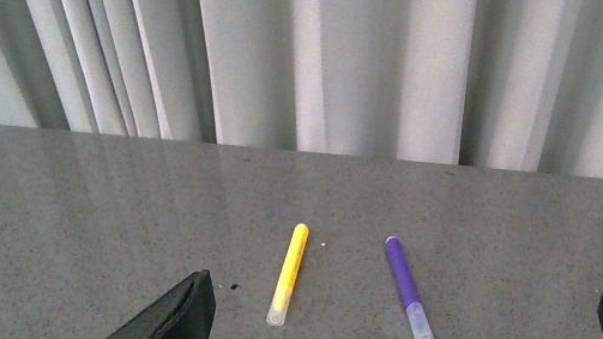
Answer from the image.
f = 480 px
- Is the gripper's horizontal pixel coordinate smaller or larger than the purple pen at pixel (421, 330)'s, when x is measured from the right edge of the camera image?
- Larger.
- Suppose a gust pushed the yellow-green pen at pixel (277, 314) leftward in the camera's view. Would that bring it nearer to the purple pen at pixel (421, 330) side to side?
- No.
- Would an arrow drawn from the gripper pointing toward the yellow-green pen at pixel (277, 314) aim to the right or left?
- Left.
